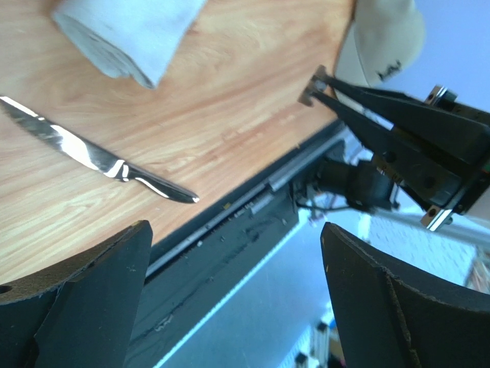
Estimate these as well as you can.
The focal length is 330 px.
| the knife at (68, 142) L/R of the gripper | left |
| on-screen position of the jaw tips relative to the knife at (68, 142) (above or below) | below |
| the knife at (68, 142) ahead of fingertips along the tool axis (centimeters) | 11.4 |
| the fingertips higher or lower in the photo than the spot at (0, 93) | lower |
